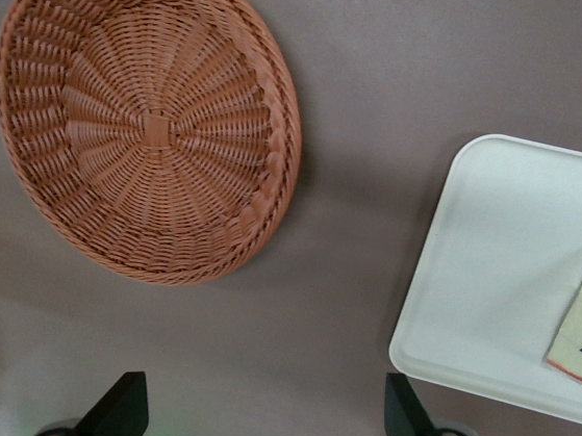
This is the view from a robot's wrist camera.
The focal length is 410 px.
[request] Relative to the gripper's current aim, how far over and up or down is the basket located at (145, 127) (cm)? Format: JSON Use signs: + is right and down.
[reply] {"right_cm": -13.7, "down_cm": -13.0}
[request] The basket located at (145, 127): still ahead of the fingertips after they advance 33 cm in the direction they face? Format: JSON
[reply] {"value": false}
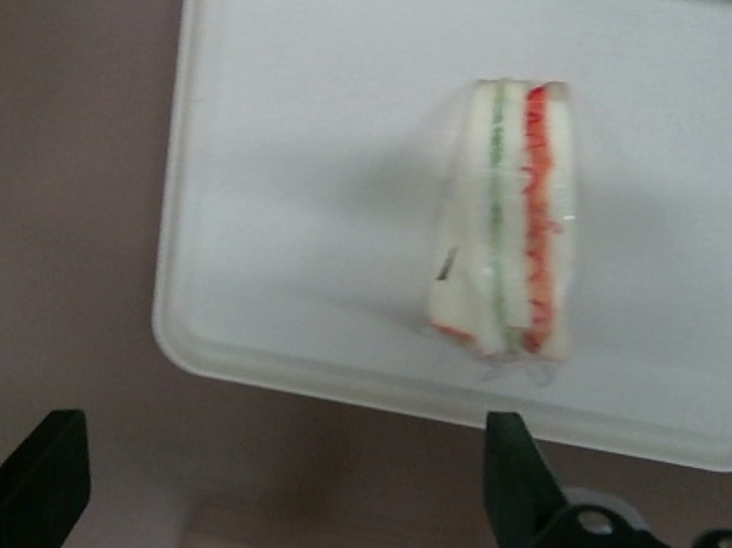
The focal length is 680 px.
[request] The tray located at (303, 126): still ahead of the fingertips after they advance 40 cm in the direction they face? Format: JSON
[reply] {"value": false}
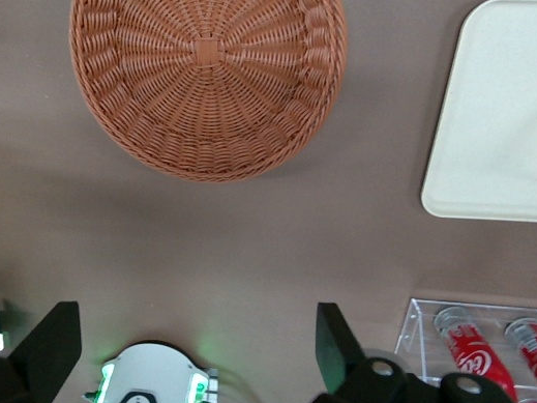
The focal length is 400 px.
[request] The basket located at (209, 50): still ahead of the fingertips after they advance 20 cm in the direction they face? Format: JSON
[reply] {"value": true}
